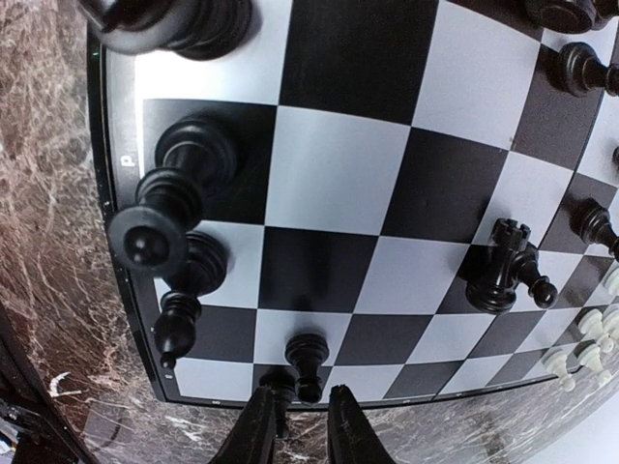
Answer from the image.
[request] How far does the point at (286, 347) lie from the point of view of this shot (inches)?
[reply] 4.4in
[request] Which one is less deep in the scene, the point at (135, 436) or the point at (310, 256)?
[reply] The point at (310, 256)
[request] Say the depth of the point at (73, 42). (Unit: inches)
[reply] 2.7in
[request] How far does the point at (551, 161) lie from the point of view of this shot (inches)?
[reply] 3.1in
